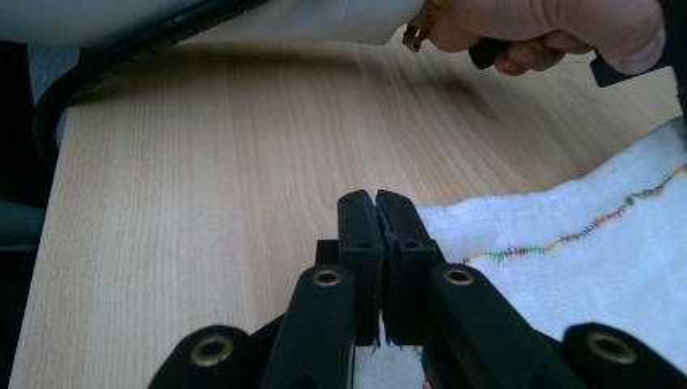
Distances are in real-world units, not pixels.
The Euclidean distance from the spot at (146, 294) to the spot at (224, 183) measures 61mm.
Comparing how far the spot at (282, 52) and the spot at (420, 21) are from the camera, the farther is the spot at (282, 52).
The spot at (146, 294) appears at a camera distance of 143mm.
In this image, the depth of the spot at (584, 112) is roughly 263mm.
